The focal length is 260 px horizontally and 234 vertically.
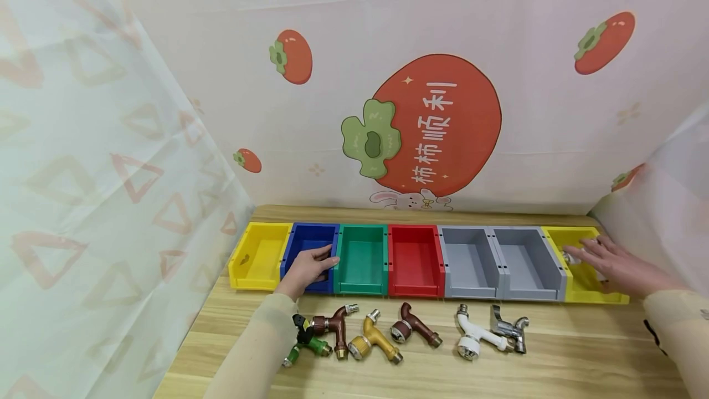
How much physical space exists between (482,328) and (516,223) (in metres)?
0.319

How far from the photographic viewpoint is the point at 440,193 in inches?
27.61

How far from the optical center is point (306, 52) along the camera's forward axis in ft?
1.446

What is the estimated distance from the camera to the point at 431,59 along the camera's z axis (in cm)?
45.7

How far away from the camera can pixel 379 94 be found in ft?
1.666

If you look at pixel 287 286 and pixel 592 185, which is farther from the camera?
pixel 592 185

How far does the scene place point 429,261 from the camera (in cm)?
66.4

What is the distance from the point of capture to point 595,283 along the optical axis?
0.594m

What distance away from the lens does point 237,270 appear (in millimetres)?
622

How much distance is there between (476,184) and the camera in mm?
655

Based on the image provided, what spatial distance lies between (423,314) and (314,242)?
1.118 feet

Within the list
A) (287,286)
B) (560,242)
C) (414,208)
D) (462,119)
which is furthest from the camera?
(414,208)

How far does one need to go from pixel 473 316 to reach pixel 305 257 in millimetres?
382

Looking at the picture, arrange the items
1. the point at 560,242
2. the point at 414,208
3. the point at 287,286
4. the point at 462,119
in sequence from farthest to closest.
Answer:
1. the point at 414,208
2. the point at 560,242
3. the point at 462,119
4. the point at 287,286

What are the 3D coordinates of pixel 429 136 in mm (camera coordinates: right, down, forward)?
(152, -156, 578)

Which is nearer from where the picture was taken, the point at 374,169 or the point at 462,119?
the point at 462,119

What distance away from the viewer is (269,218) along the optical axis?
79.0 cm

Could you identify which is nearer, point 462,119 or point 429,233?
point 462,119

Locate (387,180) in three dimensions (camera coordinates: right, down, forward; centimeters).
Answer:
(7.1, -5.6, 70.7)

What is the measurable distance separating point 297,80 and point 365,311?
1.793 ft

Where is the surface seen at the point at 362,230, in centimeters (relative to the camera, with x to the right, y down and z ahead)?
(0.4, 9.0, 67.1)

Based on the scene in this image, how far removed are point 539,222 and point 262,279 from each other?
2.425 feet

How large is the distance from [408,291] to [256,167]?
514 mm
